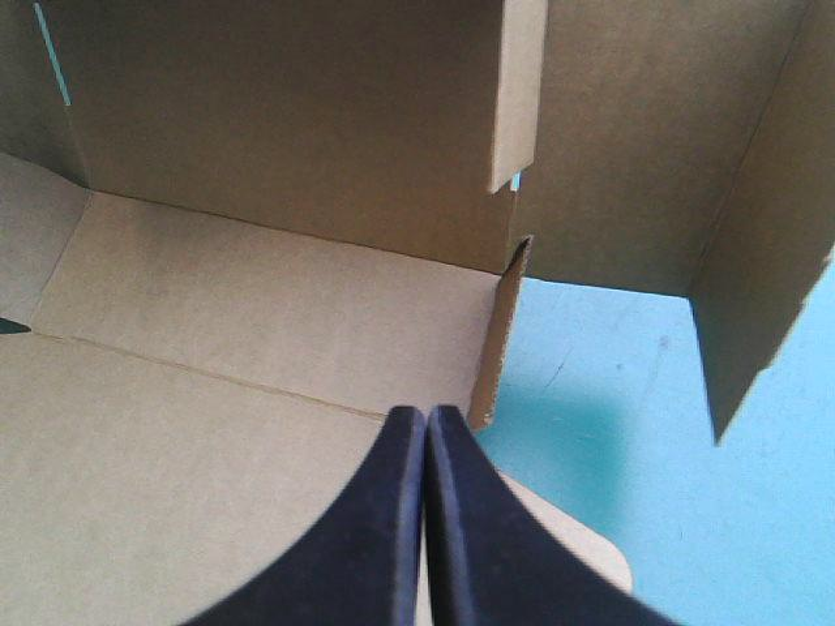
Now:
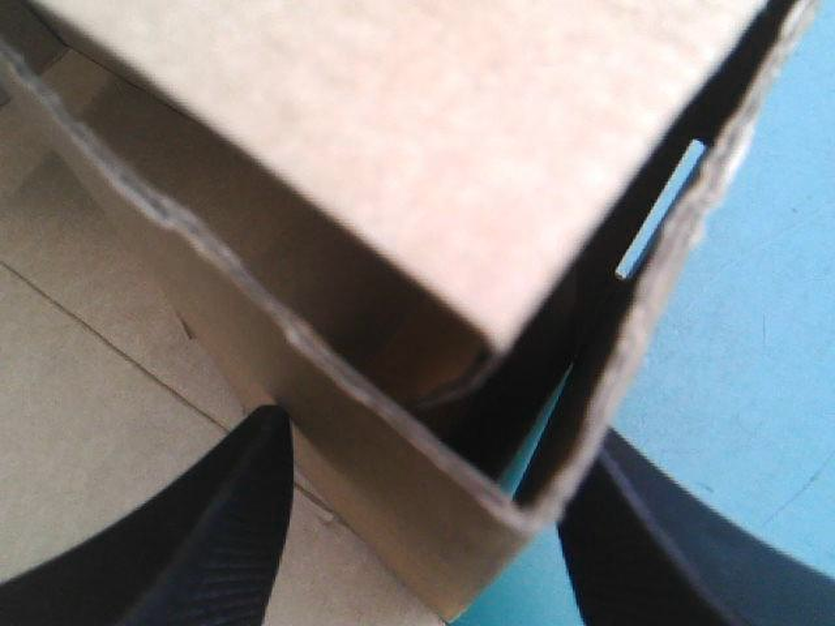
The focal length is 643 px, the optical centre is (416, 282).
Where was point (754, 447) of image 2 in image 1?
[528, 357]
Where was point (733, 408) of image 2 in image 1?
[513, 341]
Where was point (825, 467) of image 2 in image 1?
[567, 359]
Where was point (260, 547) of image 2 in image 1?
on the gripper
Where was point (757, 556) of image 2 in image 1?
on the gripper
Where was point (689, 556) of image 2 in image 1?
on the gripper
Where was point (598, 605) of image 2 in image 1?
on the gripper
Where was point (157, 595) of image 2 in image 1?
on the gripper
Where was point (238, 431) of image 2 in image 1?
on the gripper
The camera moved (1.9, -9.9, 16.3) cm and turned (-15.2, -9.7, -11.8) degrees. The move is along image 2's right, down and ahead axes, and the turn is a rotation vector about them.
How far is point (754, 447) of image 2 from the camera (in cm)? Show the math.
In image 1: (528, 357)
Lens distortion: small
With the camera's turn undone = (528, 357) rotated by (15.2, 9.7, 11.8) degrees = (644, 220)
Disparity in y = 220 - 447 = -227 px
Pixels from centre = 220 - 282 = -62 px
Depth = (focal length * move down - pixels from centre * move ahead) / disparity = (643 * (-9.9) - (-62) * 16.3) / (-227) = (-6365.7 - (-1010.6)) / (-227) = -5355.1 / (-227) = 23.6 cm
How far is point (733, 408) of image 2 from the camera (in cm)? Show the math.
In image 1: (513, 341)
Lens distortion: small
With the camera's turn undone = (513, 341) rotated by (15.2, 9.7, 11.8) degrees = (632, 200)
Disparity in y = 200 - 408 = -208 px
Pixels from centre = 200 - 282 = -82 px
Depth = (focal length * move down - pixels from centre * move ahead) / disparity = (643 * (-9.9) - (-82) * 16.3) / (-208) = (-6365.7 - (-1336.6)) / (-208) = -5029.1 / (-208) = 24.2 cm
